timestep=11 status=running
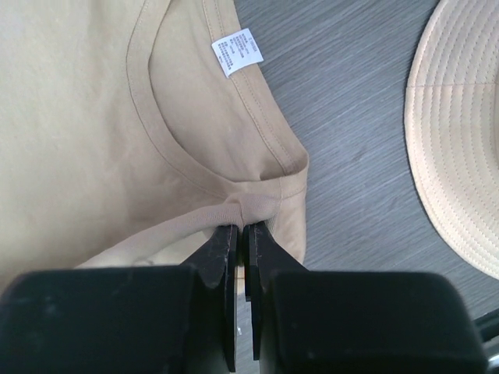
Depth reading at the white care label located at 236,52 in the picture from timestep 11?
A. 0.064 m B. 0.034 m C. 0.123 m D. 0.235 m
D.

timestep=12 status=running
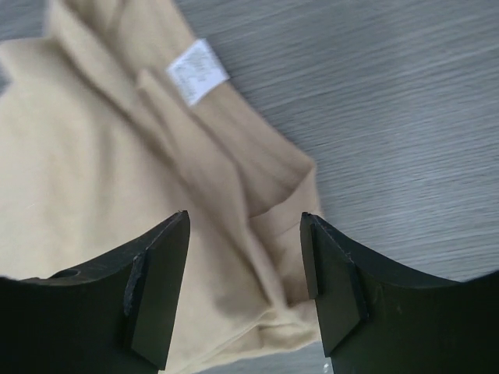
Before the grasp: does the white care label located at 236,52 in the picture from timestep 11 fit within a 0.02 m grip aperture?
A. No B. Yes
A.

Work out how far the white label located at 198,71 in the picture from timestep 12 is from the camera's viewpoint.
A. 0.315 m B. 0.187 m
B.

